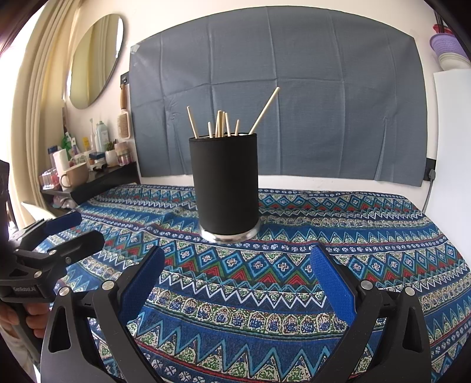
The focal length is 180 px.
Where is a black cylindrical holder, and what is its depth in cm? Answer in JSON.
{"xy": [224, 165], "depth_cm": 24.6}
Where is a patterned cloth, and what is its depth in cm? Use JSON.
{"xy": [246, 311], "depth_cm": 16.7}
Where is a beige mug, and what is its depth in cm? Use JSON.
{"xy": [81, 169], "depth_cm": 44.1}
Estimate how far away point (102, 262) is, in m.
0.230
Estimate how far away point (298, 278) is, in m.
0.202
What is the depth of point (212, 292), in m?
0.193
